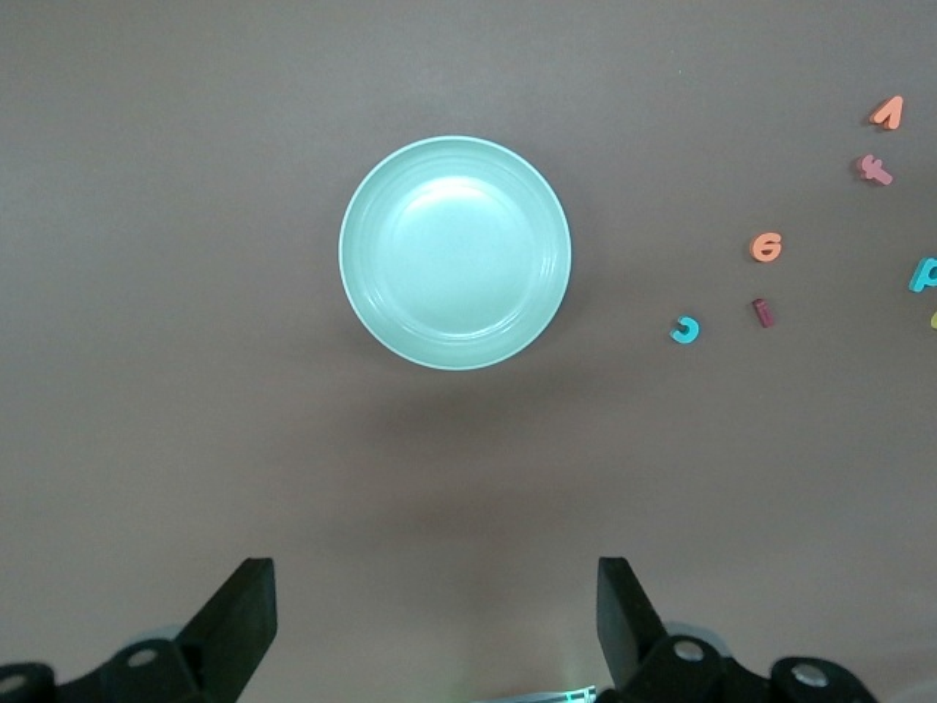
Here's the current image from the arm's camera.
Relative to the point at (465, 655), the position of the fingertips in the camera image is higher.
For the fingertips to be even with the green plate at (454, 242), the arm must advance 347 mm.
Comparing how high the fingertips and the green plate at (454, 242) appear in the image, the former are lower.
